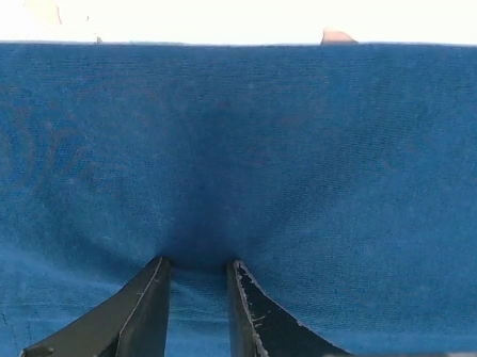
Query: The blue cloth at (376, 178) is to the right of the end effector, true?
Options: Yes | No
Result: Yes
